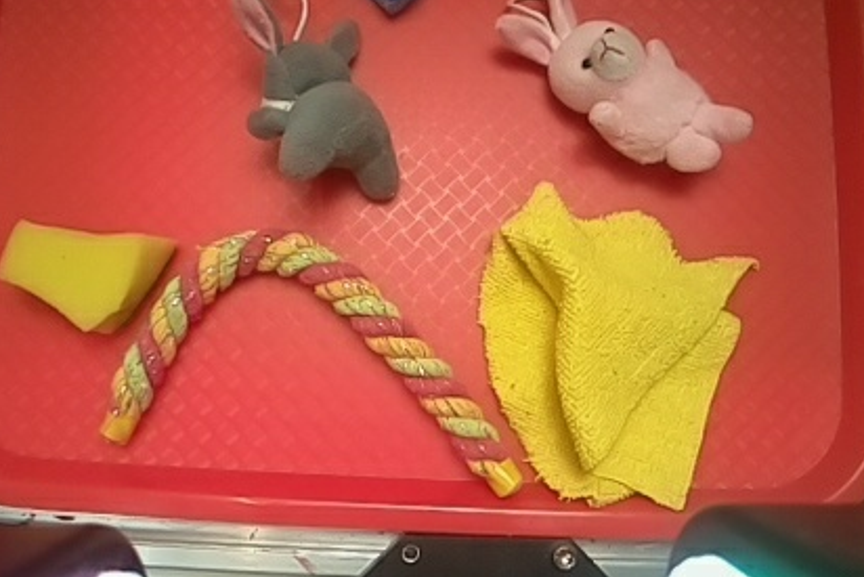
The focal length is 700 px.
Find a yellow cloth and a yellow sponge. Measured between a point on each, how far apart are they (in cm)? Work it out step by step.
Yellow cloth: at (611, 343), depth ≈ 26.2 cm
Yellow sponge: at (82, 269), depth ≈ 26.6 cm
Difference in the image plane ≈ 20.5 cm
Depth difference = 26.6 - 26.2 = 0.4 cm
Straight-line distance = √(difference in the image plane² + depth difference²) = √(20.5² + 0.4²) = 20.5 cm
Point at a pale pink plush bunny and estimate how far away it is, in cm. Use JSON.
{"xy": [625, 82], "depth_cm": 26.6}
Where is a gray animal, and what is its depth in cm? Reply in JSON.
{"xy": [317, 116], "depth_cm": 25.2}
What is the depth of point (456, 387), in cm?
27.5
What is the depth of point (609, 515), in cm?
27.1
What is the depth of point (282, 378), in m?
0.286
